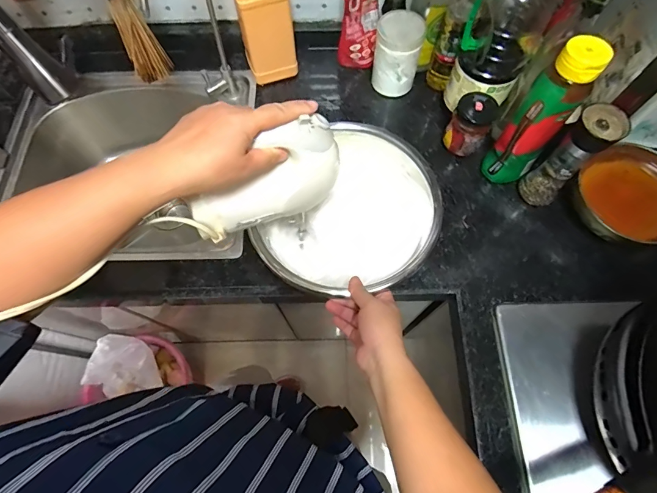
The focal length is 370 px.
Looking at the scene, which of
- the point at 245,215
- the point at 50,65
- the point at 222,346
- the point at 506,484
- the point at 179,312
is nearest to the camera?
the point at 245,215

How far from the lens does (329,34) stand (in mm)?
744

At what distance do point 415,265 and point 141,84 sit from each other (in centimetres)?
66.1

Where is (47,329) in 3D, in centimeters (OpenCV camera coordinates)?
(-75.7, 22.3, 100.1)

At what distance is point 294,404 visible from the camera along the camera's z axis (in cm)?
38.4

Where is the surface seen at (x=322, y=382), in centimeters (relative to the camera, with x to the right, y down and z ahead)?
(-2.2, 47.3, 129.3)

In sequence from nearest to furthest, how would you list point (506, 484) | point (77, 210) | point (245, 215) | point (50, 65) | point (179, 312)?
point (77, 210) → point (245, 215) → point (506, 484) → point (50, 65) → point (179, 312)

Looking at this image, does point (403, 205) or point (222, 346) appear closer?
point (403, 205)

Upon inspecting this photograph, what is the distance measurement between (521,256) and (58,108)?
0.902 metres

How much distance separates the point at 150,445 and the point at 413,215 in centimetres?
47.8

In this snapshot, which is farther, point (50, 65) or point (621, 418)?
point (50, 65)

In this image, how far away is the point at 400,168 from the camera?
1.928 feet

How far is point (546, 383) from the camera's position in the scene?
512 mm

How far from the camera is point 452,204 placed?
0.626m

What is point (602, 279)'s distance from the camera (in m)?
0.596

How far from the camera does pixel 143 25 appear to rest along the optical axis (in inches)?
21.58

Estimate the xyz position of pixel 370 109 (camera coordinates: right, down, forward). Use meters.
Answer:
(0.081, -0.263, 0.713)

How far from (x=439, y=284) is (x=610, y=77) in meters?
0.433

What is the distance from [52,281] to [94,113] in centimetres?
61.8

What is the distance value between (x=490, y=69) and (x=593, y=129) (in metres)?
0.186

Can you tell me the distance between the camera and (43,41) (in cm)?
74.1

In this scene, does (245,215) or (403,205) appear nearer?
(245,215)

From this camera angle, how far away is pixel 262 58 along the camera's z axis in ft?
2.248
